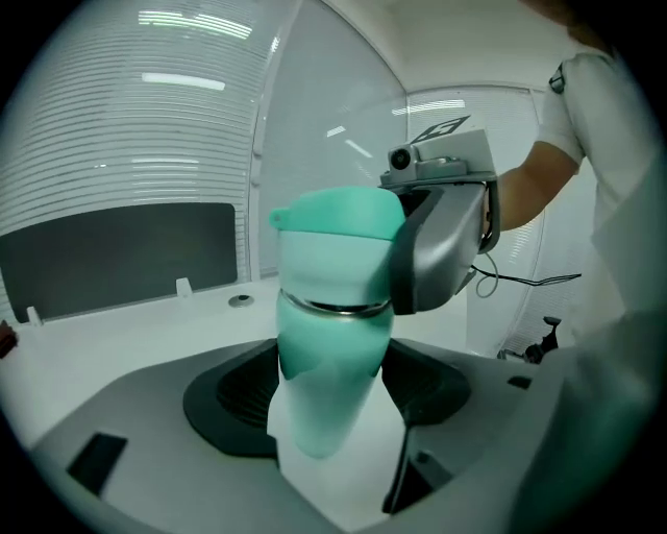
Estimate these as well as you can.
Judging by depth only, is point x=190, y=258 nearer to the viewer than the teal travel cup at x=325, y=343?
no
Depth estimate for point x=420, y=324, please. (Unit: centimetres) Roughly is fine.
about 35 cm
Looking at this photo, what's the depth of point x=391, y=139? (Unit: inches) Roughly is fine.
about 38 in
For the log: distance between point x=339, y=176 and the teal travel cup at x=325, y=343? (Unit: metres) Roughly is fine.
about 0.79 m
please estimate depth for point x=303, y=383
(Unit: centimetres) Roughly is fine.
about 7 cm
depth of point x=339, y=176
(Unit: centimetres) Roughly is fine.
about 70 cm
